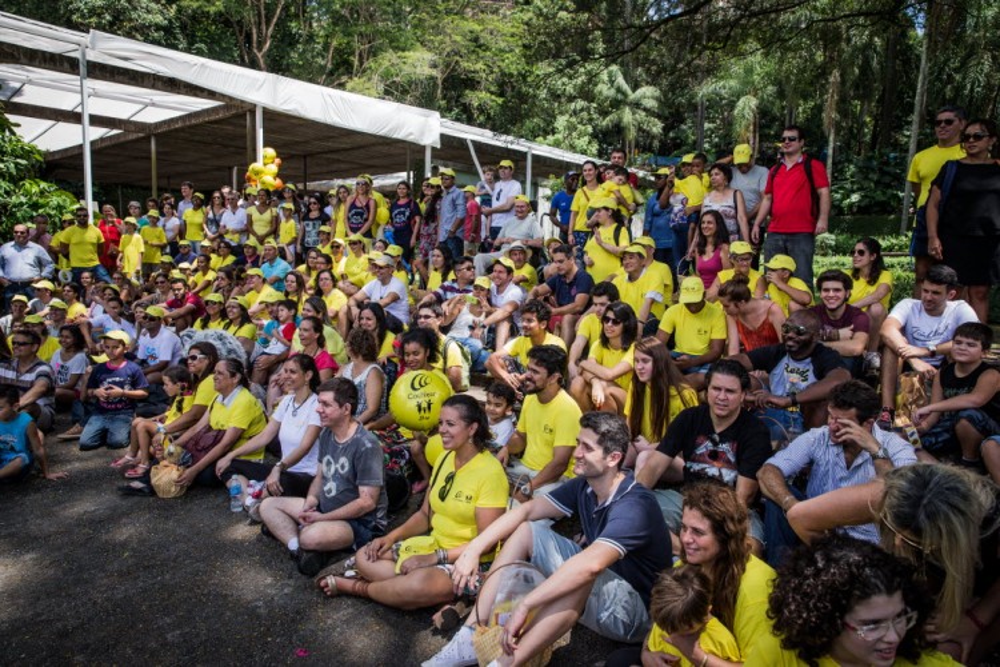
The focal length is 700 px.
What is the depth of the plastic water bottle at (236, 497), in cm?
537.1
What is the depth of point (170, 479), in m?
5.62
